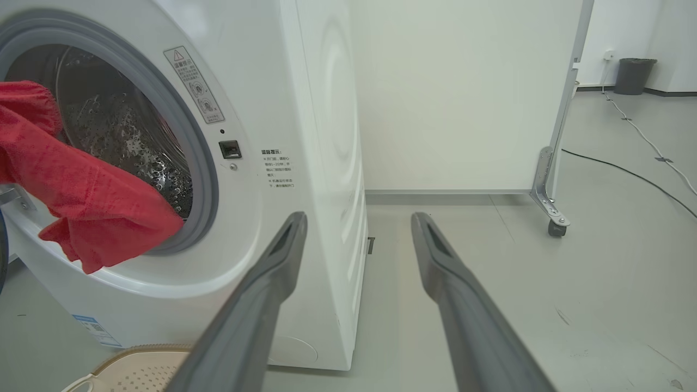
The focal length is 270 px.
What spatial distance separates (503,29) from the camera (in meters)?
0.67

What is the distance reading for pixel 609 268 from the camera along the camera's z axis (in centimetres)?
67.3

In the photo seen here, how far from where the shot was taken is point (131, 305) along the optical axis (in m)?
0.45

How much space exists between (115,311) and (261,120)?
1.626 feet

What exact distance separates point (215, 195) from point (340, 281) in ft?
0.73

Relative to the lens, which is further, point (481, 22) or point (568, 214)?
point (568, 214)

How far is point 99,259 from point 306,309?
27.7 cm

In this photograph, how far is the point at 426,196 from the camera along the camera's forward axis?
3.492 ft

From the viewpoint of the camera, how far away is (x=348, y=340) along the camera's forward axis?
1.562 ft

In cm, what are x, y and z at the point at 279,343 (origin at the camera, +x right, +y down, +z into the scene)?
(-12.0, 25.9, 46.0)

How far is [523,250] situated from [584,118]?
1.59 metres

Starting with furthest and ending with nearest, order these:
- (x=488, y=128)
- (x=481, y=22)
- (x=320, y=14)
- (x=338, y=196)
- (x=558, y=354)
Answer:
(x=488, y=128)
(x=481, y=22)
(x=558, y=354)
(x=338, y=196)
(x=320, y=14)

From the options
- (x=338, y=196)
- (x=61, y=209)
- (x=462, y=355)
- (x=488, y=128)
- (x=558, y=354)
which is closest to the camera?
(x=462, y=355)

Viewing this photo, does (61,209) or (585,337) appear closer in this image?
(61,209)

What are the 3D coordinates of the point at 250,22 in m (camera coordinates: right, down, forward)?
(-0.081, -0.144, 0.219)

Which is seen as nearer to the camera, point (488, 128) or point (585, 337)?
point (585, 337)

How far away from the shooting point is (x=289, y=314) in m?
0.41

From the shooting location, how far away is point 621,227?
803 mm

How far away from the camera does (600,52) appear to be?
2303 millimetres

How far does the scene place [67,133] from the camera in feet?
1.32

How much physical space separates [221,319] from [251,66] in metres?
0.23

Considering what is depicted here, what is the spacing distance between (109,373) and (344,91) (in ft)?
2.02

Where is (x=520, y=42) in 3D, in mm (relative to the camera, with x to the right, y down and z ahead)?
(452, -402, 682)
